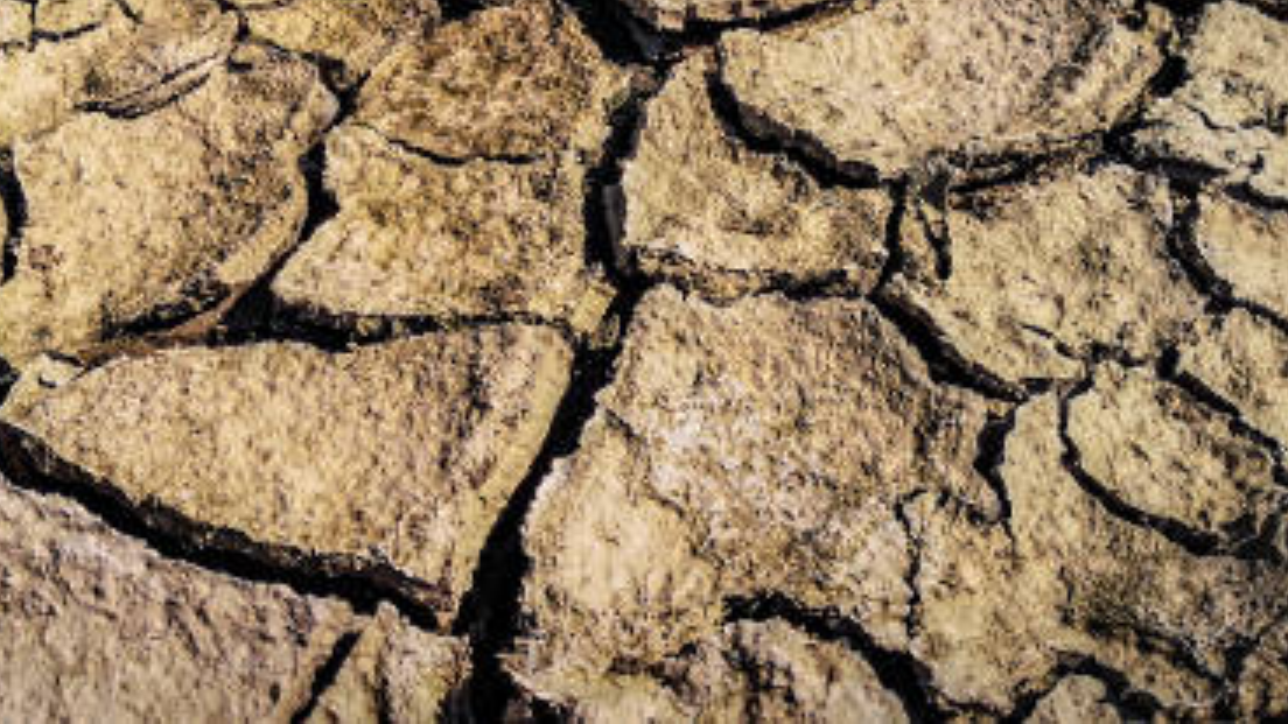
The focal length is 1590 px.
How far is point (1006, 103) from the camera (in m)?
0.66
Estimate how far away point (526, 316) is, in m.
0.60
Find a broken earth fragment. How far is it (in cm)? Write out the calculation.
Pixel: (320, 445)
Opposite edges: (5, 424), (537, 452)
Size in the image = √((537 - 5)² + (452 - 424)²) = 533 px
Actual size ≈ 19.0 cm
Depth = focal length × actual size / size in the image = 1590 × 19.0 / 533 = 56.7 cm
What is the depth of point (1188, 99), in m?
0.67
